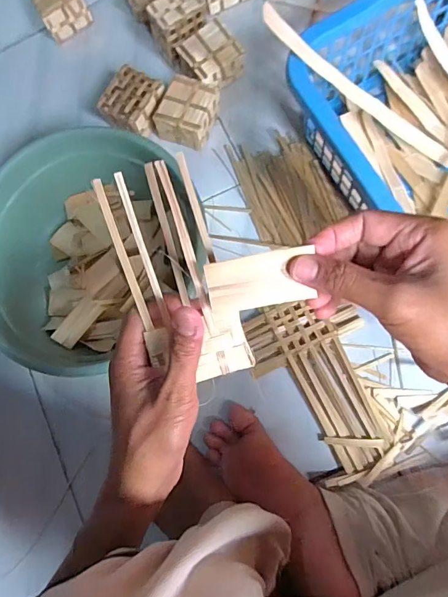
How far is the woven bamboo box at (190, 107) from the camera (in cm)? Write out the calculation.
Endpoints: (199, 81), (173, 143)
Physical span ≈ 9.4 cm
Span in pixels = √((199 − 173)² + (143 − 81)²) = 67 px
Focal length ≈ 420 px
Distance = focal length × physical span / span in pixels = 420 × 9.4 / 67 = 58.9 cm
